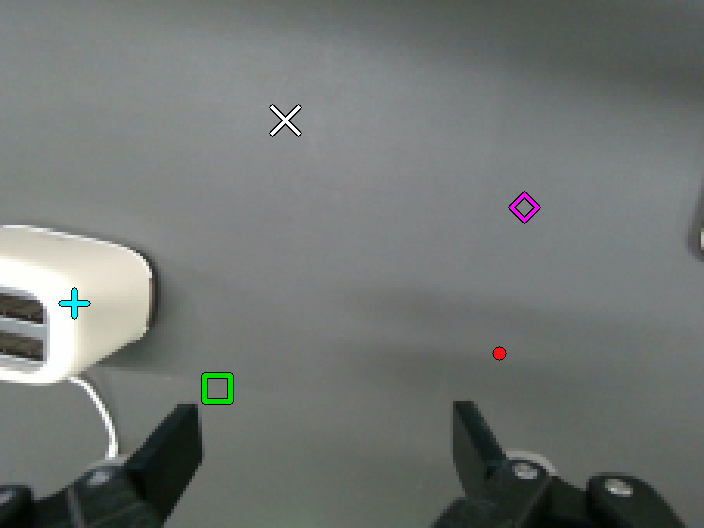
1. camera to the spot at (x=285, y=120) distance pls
About 53.1 centimeters from the camera.
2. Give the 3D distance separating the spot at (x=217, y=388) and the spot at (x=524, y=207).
Estimated: 47.8 centimeters.
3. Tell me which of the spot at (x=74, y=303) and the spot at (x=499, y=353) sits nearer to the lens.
That's the spot at (x=74, y=303).
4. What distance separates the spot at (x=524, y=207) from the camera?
That's 53.0 centimeters.
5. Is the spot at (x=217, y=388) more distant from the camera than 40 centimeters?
Yes
